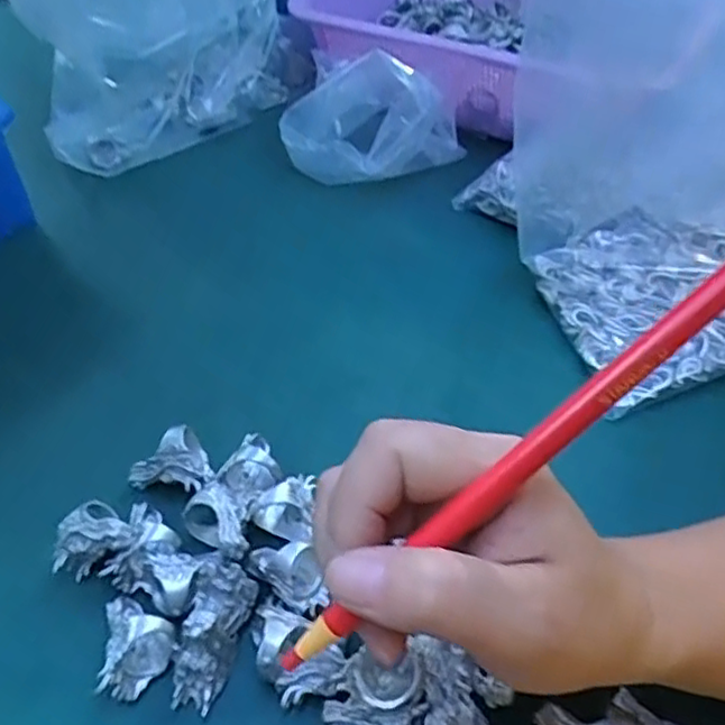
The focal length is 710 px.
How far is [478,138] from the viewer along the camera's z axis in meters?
0.556

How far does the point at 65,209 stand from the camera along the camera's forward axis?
517 millimetres

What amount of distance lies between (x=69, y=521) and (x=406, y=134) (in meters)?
0.333

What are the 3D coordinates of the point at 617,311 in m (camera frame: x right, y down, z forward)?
(0.144, -0.029, 0.401)

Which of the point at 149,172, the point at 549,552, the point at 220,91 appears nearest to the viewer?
the point at 549,552

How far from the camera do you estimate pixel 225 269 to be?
45.0cm

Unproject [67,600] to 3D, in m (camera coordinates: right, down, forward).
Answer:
(-0.130, 0.105, 0.315)

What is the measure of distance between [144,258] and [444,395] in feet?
0.732

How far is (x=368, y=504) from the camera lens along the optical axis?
0.193 meters

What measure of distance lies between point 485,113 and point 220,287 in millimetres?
253

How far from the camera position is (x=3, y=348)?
1.436ft

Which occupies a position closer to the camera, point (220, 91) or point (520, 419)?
point (520, 419)

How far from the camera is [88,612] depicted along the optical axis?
1.016 feet

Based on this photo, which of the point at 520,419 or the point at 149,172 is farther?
the point at 149,172

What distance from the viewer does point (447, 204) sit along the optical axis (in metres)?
0.514

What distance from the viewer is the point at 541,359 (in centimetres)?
40.5

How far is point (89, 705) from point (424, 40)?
1.450ft

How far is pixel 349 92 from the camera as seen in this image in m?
0.541

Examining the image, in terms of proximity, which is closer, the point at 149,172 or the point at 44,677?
the point at 44,677

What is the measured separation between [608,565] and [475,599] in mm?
60

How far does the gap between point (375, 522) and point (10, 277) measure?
1.266 ft

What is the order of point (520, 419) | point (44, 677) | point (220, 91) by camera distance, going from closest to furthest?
point (44, 677), point (520, 419), point (220, 91)

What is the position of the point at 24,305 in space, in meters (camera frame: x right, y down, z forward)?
(-0.219, -0.037, 0.462)
